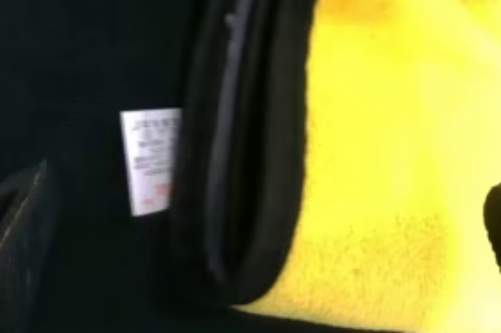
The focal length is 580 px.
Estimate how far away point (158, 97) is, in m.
0.142
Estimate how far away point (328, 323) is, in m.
0.162
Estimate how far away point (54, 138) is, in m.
0.132
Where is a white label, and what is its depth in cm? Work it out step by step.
Position in the image: (149, 126)
Edge pixels: (151, 110), (151, 212)
Apparent size = 212 - 110 = 102 px
True size ≈ 2.5 cm
Distance from the camera = focal length · true size / apparent size = 580 · 2.5 / 102 = 14.2 cm
